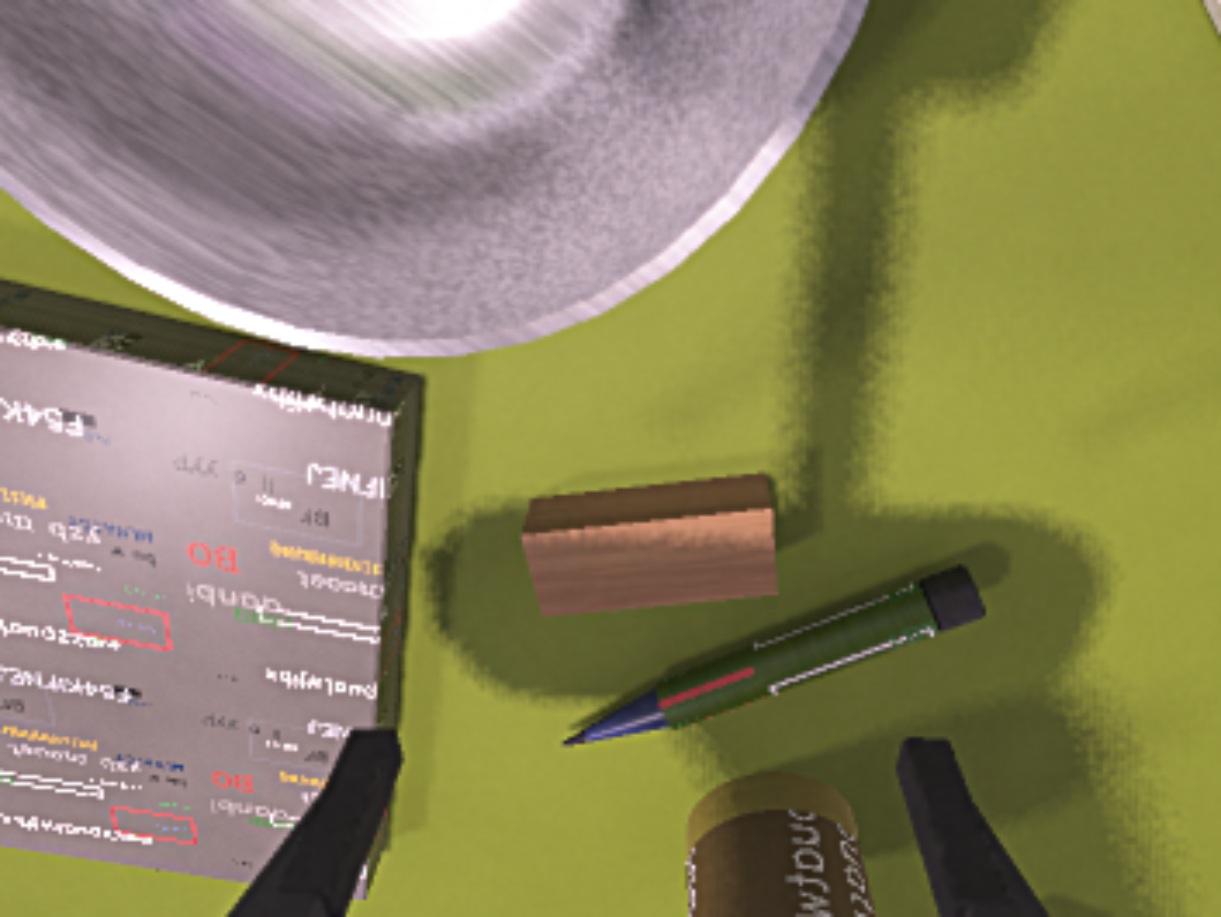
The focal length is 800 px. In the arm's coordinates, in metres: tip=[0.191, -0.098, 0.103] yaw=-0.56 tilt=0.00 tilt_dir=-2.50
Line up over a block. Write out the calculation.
Block: at (652, 545)
Going straight down, the gripper lands at: (656, 570)
Error right in the image ≈ -0.001 m
Error up in the image ≈ 0.007 m
Image right, in the arm's axes = (cos(yaw), sin(yaw)) = (cos(-0.56), sin(-0.56)) = (0.847, -0.531)
Image up, in the arm's axes = (-sin(yaw), cos(yaw)) = (0.531, 0.847)
Move = error right · image right + error up · image up = -0.001 · (0.847, -0.531) + 0.007 · (0.531, 0.847) = (0.003, 0.006) m
Goal = tip + move = (0.191, -0.098) + (0.003, 0.006) = (0.194, -0.092) m
Distance to move = √(0.003² + 0.006²) = 0.007 m
Lined up already (within 0.02 m)? 0.007 < 0.02, so yes
